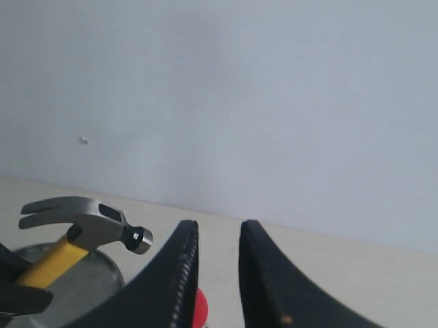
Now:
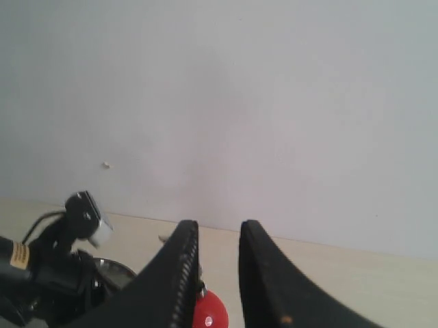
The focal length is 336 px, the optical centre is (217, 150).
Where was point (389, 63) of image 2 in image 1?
[400, 45]
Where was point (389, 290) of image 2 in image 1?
[379, 284]
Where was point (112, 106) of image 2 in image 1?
[92, 78]
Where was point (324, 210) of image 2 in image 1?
[316, 198]
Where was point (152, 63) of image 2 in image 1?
[137, 31]
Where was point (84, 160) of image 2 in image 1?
[62, 135]
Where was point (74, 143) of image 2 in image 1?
[50, 115]
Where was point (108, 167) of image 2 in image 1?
[86, 143]
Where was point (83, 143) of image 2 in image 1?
[60, 116]
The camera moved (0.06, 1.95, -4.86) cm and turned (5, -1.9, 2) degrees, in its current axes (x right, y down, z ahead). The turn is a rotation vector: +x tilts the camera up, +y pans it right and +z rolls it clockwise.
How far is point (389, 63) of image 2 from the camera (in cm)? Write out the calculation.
Same point in image 1: (400, 45)
Lens distortion: small
Without the rotation = (400, 45) rotated by (-5, 1.9, -2) degrees = (407, 68)
Shift in x = 407 − 389 = 18 px
Pixels from centre = 407 − 217 = 190 px
Depth = (focal length × move right − pixels from centre × move ahead) / shift = (336 × 0.06 − 190 × (-4.86)) / 18 = (20.16 − (-923.4)) / 18 = 943.56 / 18 = 52.4 cm
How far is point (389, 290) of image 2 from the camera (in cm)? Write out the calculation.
Same point in image 1: (379, 284)
Lens distortion: small
Without the rotation = (379, 284) rotated by (-5, 1.9, -2) degrees = (405, 316)
Shift in y = 316 − 290 = 26 px
Pixels from centre = 316 − 150 = 166 px
Depth = (focal length × move down − pixels from centre × move ahead) / shift = (336 × 1.95 − 166 × (-4.86)) / 26 = (655.2 − (-806.76)) / 26 = 1461.96 / 26 = 56.2 cm
